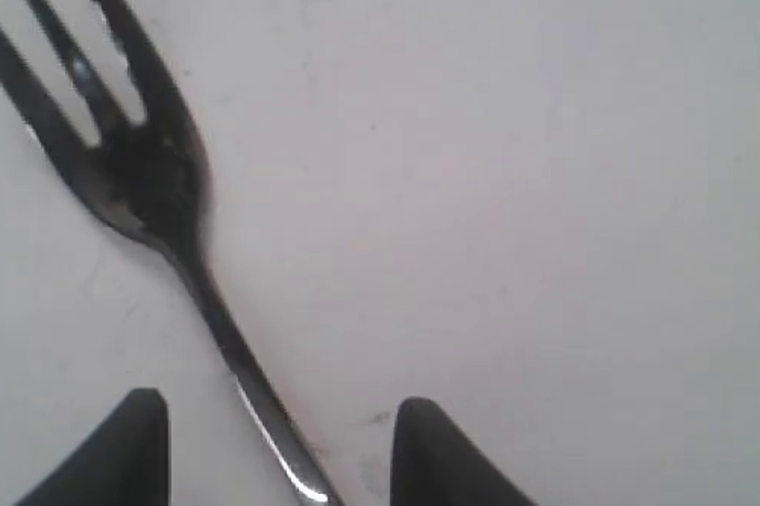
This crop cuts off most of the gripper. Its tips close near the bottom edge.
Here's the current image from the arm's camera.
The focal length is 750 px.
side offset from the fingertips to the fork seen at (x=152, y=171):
Left by 0.9 in
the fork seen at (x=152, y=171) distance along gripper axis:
0.9 in
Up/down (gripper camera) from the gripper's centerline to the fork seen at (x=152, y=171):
Up
